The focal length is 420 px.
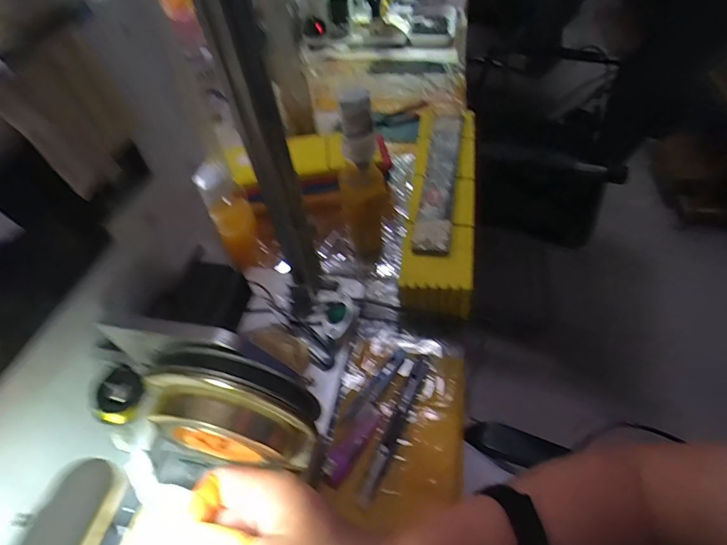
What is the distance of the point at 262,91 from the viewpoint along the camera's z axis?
0.323 metres

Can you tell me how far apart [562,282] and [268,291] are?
3.567 feet

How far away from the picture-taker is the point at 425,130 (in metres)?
0.652

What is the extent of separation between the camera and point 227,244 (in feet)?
1.742

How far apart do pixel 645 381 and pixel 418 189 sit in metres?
1.350

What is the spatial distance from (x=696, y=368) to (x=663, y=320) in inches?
8.31

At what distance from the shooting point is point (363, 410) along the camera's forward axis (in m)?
0.427

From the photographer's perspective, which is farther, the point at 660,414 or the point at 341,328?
the point at 660,414

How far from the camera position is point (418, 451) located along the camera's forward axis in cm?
39.7

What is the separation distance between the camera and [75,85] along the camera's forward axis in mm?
255

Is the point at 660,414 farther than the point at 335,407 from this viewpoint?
Yes

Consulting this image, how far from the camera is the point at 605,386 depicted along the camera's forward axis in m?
1.491

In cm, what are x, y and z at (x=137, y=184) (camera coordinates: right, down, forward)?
(-16.9, -6.5, 31.4)

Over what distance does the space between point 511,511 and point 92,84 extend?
0.408 m

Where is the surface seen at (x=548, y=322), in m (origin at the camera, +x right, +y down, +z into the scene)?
(0.627, 0.170, 1.424)

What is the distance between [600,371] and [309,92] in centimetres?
135.9

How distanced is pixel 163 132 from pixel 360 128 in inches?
7.88

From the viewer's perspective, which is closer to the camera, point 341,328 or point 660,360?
point 341,328

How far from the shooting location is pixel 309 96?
0.710 meters

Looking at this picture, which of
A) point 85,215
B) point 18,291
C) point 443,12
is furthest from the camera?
point 443,12

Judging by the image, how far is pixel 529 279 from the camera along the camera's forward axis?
1.327 metres

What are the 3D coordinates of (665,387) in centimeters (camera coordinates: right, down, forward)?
(102.7, 39.0, 143.0)

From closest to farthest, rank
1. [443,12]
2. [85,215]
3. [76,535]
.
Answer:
[76,535] < [85,215] < [443,12]
